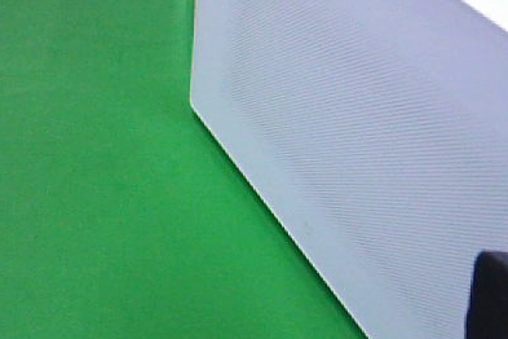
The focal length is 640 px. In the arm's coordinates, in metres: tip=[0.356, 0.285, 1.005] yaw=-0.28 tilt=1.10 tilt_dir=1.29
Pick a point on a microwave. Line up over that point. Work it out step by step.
Microwave: at (411, 79)
Where the gripper would land: below the picture
Gap right in the picture ~ 0.086 m
Gap up in the picture ~ 0.155 m
Picture right, in the arm's axes = (cos(yaw), sin(yaw)) = (cos(-0.28), sin(-0.28)) = (0.961, -0.276)
Picture up, in the arm's axes = (-sin(yaw), cos(yaw)) = (0.276, 0.961)
Move = gap right * picture right + gap up * picture up = 0.086 * (0.961, -0.276) + 0.155 * (0.276, 0.961) = (0.125, 0.125) m
New position = tip + move = (0.356, 0.285) + (0.125, 0.125) = (0.481, 0.410) m
Distance to move = sqrt(0.125**2 + 0.125**2) = 0.177 m
Already lined up (within 0.02 m)? 0.177 >= 0.02, so no
